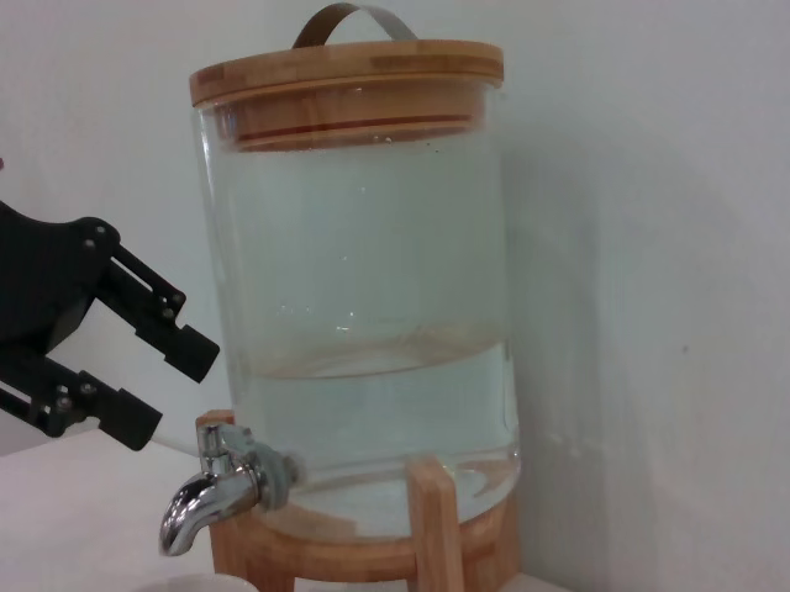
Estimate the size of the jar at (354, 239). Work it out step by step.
Physical size ≈ 21.6 cm
Endpoints: (344, 44), (371, 537)
Apparent size = √((371 − 344)² + (537 − 44)²) = 494 px
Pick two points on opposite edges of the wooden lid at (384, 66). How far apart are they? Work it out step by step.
Physical size ≈ 14.2 cm
Endpoints: (190, 80), (502, 59)
Apparent size = √((502 − 190)² + (80 − 59)²) = 313 px
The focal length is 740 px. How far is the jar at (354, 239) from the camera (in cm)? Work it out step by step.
Depth = focal length × physical size ÷ apparent size = 740 × 21.6 ÷ 494 = 32.4 cm
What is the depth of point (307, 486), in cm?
35.2
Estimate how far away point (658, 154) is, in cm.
39.5
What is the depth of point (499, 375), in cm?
36.9
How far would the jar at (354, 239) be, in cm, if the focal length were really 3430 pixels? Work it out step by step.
Depth = focal length × physical size ÷ apparent size = 3430 × 21.6 ÷ 494 = 150.0 cm
